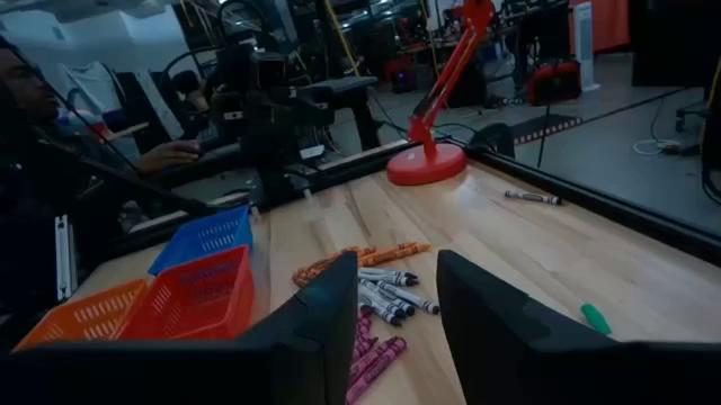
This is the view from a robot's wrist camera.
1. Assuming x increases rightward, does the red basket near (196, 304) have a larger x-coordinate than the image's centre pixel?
no
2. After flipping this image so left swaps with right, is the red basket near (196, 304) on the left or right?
right
